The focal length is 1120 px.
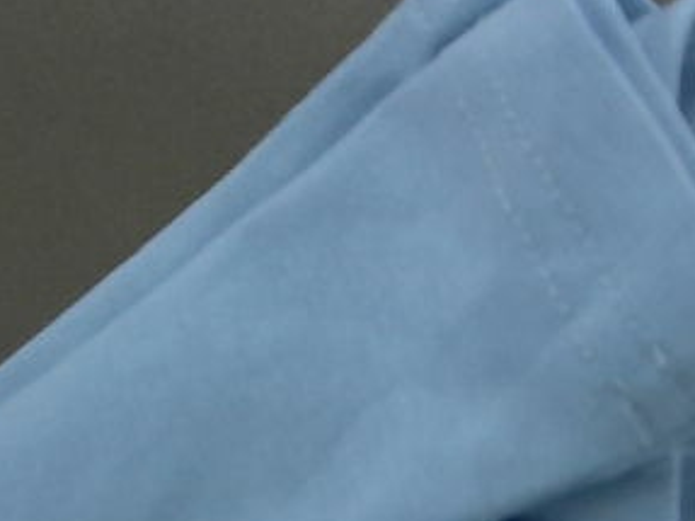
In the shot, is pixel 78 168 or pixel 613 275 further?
pixel 78 168

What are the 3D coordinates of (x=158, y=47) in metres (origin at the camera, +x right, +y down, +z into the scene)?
(-0.033, -0.037, 0.196)

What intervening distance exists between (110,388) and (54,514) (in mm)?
21

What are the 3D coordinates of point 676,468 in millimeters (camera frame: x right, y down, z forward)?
(48, 30, 161)

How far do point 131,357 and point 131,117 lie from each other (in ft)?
0.143

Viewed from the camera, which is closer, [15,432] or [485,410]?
[485,410]

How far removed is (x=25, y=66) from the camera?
20.2 cm

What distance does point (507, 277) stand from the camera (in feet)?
0.532

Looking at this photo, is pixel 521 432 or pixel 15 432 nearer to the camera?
pixel 521 432

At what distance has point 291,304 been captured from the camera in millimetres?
173

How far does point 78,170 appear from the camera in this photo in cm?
19.7

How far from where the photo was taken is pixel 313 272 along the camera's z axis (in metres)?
0.173

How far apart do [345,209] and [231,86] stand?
35mm

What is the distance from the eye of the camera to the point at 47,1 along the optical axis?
20.2 centimetres

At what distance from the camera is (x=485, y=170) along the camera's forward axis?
16.5cm

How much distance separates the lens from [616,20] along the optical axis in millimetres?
165

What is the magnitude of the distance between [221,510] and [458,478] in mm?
37

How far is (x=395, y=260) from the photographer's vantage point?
16.9cm

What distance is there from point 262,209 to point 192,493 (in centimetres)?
4.5

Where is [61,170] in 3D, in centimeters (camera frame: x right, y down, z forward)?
(-5.0, -1.6, 19.8)
